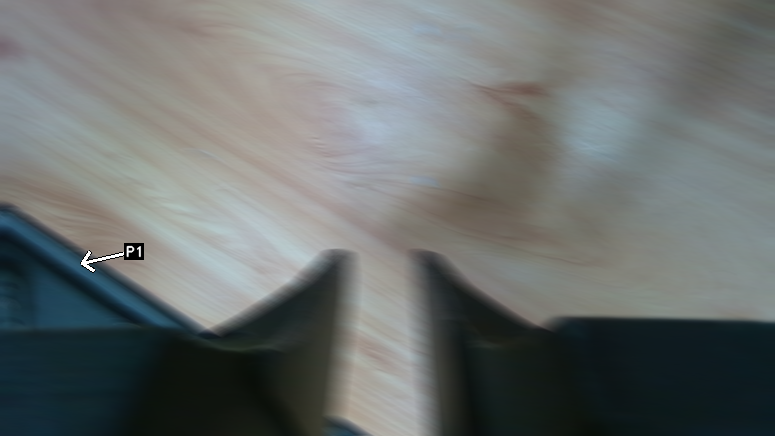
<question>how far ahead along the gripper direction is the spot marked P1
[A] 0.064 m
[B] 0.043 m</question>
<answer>[A] 0.064 m</answer>
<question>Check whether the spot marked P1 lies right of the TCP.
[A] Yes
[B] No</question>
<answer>[B] No</answer>
